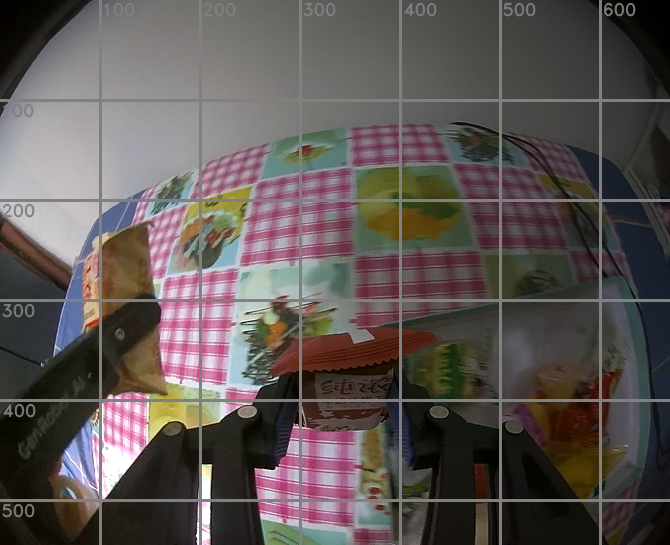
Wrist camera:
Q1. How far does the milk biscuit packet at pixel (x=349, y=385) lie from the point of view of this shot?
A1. 3.7 inches.

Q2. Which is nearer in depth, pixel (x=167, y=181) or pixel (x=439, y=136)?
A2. Pixel (x=439, y=136).

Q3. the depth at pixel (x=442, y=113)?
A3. 11.1 inches.

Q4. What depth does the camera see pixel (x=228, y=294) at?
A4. 9.9 inches.

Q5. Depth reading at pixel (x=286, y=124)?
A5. 12.2 inches.

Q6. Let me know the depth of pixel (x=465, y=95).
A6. 9.7 inches.

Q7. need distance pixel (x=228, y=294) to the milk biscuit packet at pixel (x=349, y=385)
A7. 8.0 inches.

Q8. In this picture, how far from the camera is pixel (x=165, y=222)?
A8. 12.8 inches.

